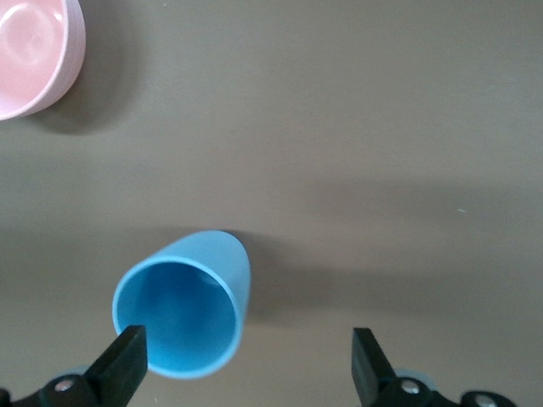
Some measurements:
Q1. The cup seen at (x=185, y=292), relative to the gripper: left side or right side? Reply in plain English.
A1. From what I can see, left.

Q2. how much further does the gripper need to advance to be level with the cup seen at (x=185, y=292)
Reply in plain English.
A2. 12.2 cm or so.

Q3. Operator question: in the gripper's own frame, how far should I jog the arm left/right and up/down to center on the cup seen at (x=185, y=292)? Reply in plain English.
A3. It's 6.2 cm left and 2.4 cm down in the gripper's frame.

